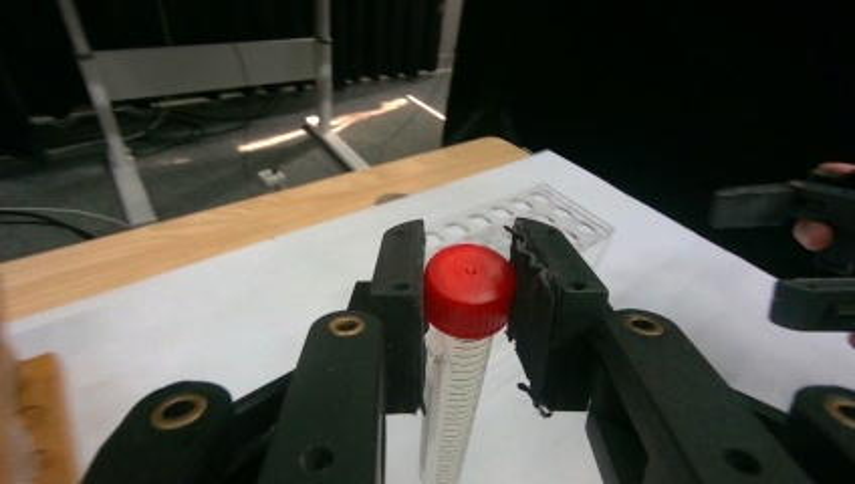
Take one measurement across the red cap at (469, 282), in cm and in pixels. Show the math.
Real size: about 2.0 cm
Endpoints: (469, 245), (469, 337)
Size in the image = 337 - 245 = 92 px
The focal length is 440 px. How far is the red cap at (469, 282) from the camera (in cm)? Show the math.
Depth = focal length * real size / size in the image = 440 * 2.0 / 92 = 9.6 cm
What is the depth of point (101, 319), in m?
0.306
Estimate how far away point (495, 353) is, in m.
0.328
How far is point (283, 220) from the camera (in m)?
0.451
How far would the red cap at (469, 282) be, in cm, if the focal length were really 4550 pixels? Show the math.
Depth = focal length * real size / size in the image = 4550 * 2.0 / 92 = 98.9 cm
